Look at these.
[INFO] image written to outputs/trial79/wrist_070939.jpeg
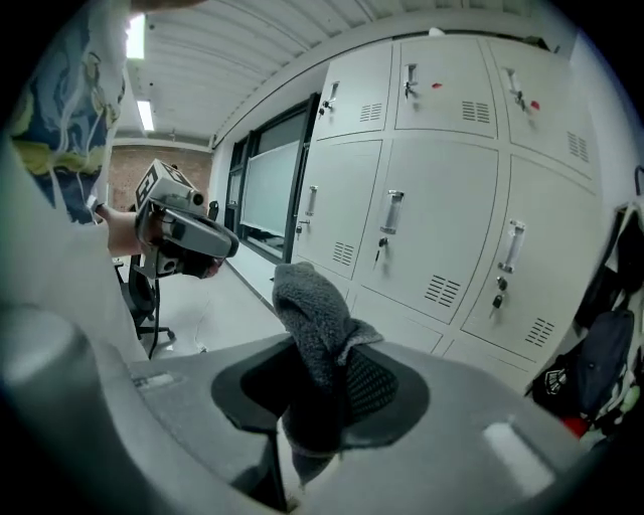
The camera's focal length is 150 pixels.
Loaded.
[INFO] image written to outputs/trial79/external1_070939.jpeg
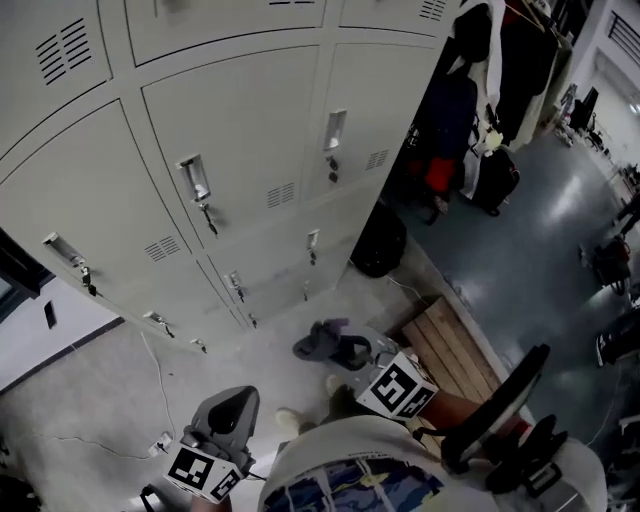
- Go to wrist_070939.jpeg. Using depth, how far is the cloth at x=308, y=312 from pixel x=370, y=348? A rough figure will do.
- 0.04m
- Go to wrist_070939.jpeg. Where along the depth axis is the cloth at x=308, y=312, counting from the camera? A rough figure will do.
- 0.08m
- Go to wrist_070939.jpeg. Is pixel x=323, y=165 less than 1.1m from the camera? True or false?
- true
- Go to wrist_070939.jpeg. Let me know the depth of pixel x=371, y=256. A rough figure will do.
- 0.41m
